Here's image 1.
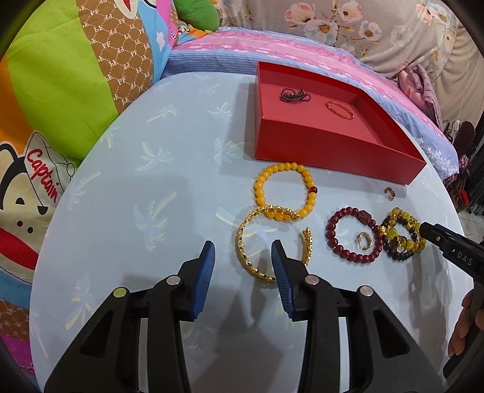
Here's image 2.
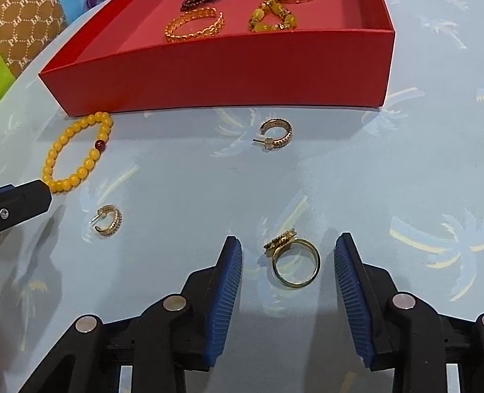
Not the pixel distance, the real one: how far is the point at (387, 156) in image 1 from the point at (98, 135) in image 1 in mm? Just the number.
381
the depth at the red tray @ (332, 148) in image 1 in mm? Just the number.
164
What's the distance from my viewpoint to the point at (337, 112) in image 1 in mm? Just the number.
282
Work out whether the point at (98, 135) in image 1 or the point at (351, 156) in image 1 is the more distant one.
point at (98, 135) in image 1
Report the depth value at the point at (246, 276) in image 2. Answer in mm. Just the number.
127
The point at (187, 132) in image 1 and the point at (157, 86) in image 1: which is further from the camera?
point at (157, 86) in image 1
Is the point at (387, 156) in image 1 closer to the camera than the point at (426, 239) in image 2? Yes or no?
no
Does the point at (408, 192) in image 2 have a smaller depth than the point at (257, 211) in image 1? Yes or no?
yes
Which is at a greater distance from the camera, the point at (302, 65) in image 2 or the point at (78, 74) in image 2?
point at (78, 74) in image 2
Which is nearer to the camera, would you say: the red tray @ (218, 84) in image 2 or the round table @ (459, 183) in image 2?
round table
